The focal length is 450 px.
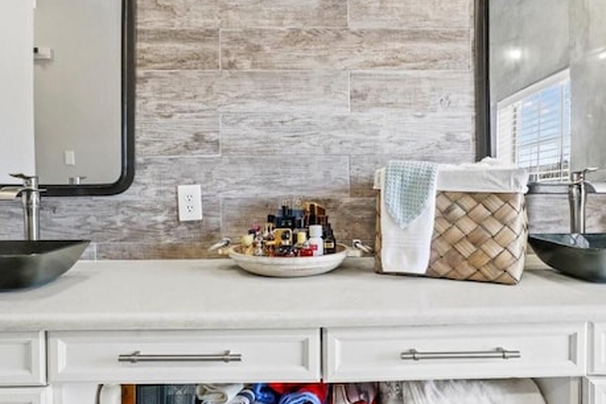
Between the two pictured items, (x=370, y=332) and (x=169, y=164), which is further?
(x=169, y=164)

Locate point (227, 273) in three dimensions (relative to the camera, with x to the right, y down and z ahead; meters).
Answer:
(-0.23, 0.22, 1.39)

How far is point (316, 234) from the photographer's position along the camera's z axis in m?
1.39

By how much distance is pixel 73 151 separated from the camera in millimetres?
1560

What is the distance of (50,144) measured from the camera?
1.55 m

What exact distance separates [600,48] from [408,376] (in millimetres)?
1383

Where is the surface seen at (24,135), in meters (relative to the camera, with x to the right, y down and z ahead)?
(-0.96, -0.23, 1.55)

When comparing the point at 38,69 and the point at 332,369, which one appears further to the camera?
the point at 38,69

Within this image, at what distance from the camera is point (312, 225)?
145 cm

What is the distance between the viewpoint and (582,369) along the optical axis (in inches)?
41.5

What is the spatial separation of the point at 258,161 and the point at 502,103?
88 cm

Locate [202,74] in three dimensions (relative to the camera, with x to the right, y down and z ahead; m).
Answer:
(-0.35, -0.45, 1.57)

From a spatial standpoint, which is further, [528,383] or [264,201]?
[264,201]

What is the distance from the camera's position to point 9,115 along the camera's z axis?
5.05ft

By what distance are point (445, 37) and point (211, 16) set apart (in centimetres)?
83

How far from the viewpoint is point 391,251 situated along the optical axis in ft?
4.31

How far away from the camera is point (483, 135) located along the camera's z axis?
159cm

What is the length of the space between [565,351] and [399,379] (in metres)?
0.38

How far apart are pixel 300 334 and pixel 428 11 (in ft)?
3.95

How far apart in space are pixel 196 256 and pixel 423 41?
3.63 feet

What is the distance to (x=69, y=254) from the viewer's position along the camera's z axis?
4.05 ft
